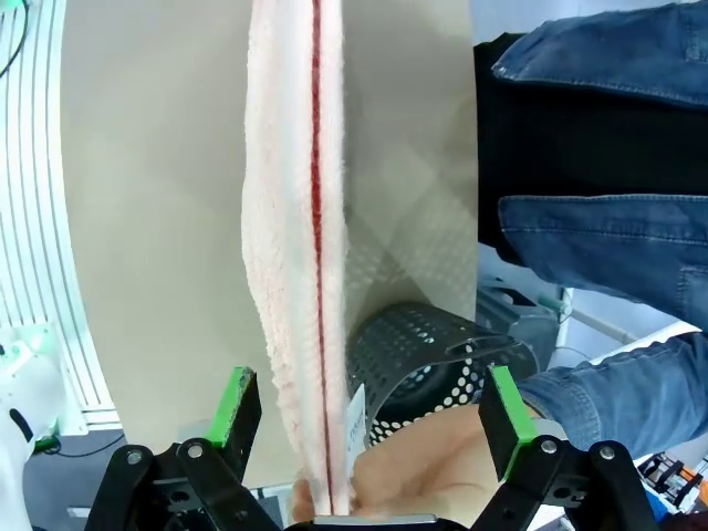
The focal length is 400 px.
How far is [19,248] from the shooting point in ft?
1.709

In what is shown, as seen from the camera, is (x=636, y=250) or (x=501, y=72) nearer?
(x=636, y=250)

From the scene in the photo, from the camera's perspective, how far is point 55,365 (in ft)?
1.879

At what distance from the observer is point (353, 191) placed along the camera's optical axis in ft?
1.757

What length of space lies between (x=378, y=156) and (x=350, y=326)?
0.248m

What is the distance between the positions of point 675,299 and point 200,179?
0.587 m

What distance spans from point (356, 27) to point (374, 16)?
3.4cm

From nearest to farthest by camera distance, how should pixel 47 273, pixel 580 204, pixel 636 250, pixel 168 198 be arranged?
pixel 636 250
pixel 580 204
pixel 168 198
pixel 47 273

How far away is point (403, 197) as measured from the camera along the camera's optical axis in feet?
1.831

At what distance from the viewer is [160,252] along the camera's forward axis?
0.478 metres

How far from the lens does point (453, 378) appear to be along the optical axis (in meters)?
0.633

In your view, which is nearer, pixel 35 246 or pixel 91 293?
pixel 91 293

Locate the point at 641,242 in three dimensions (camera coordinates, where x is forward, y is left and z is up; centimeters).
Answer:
(36.1, -31.5, 3.2)

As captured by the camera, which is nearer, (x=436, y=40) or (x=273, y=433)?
(x=436, y=40)

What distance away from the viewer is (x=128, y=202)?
1.477 ft

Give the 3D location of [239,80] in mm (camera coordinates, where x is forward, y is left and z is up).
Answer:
(454, 147, 244)

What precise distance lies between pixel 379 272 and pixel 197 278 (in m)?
0.256

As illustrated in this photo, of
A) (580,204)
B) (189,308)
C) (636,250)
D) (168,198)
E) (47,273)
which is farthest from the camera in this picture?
(47,273)

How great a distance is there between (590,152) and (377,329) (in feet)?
1.171

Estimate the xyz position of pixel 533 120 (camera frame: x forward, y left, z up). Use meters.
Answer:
(0.470, -0.238, 0.203)

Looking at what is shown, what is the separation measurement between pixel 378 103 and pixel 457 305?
1.103ft

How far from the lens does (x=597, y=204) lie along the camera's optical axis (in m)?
0.401

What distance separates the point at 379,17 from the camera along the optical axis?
48.2 centimetres
